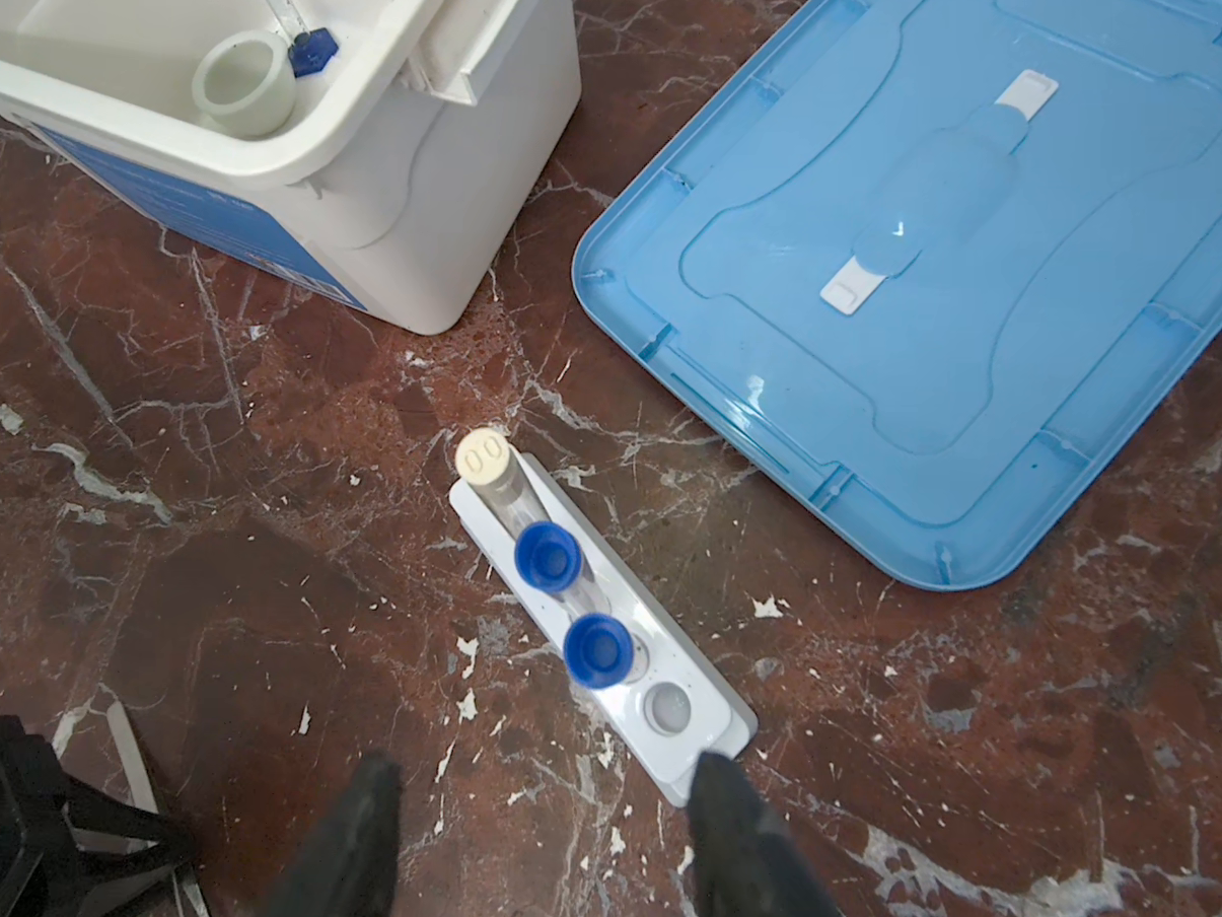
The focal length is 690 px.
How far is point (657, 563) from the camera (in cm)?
32.2
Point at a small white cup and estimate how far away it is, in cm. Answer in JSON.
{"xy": [239, 89], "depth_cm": 48.3}
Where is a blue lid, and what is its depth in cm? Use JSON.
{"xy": [977, 203], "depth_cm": 34.3}
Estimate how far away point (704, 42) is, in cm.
43.2
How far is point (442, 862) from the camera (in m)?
0.297
